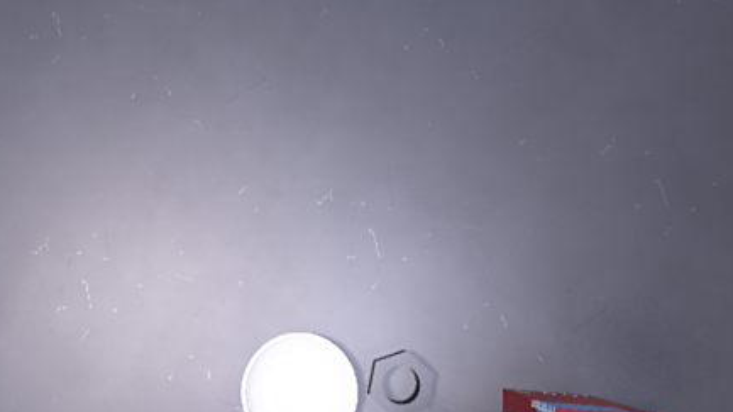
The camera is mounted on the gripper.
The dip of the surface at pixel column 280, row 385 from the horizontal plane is 0°.
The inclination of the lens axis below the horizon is 79°.
